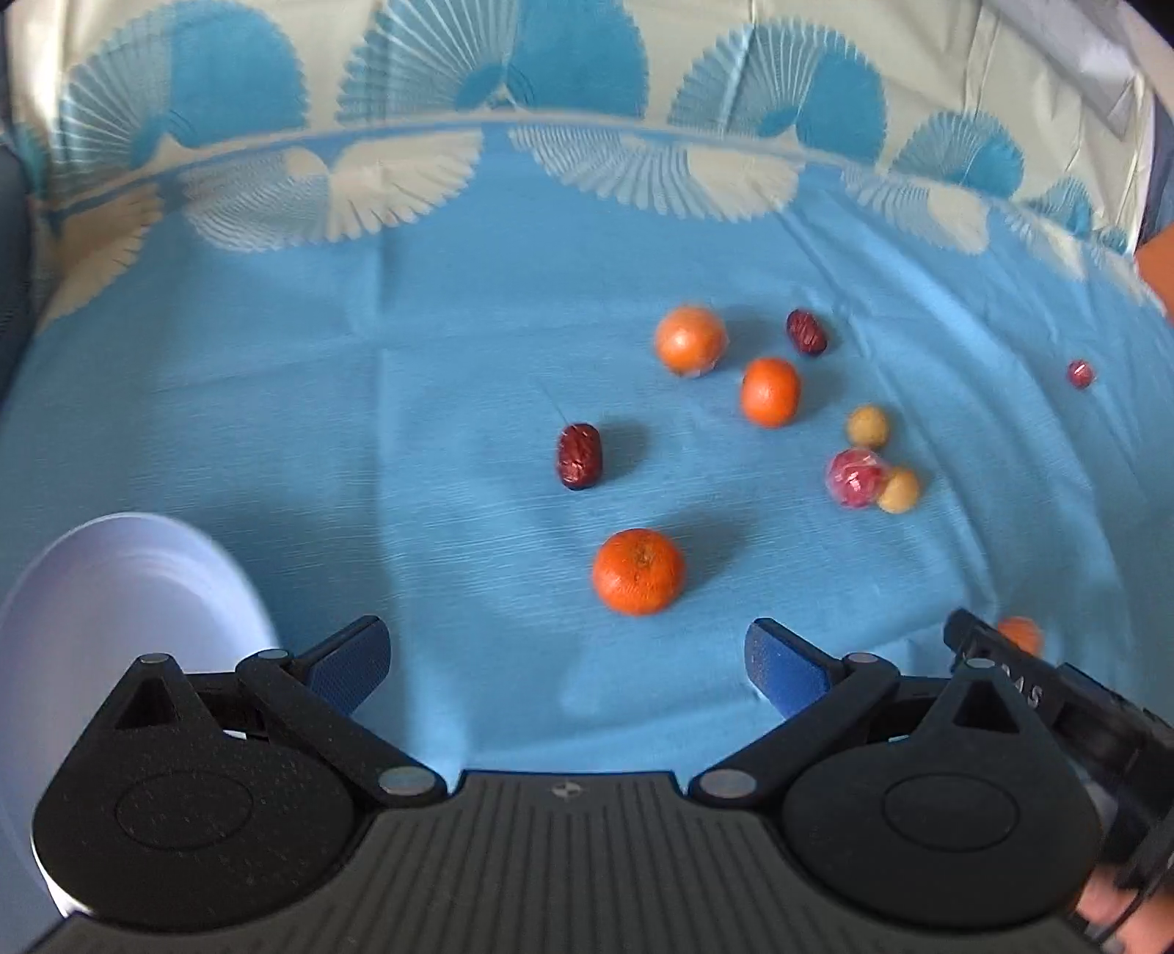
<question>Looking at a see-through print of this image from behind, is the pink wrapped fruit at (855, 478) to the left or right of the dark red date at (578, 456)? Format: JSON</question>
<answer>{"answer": "left"}</answer>
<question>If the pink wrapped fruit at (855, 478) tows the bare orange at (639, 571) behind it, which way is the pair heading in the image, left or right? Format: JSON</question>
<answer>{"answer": "right"}</answer>
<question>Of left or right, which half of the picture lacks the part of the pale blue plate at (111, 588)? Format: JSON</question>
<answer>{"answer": "right"}</answer>
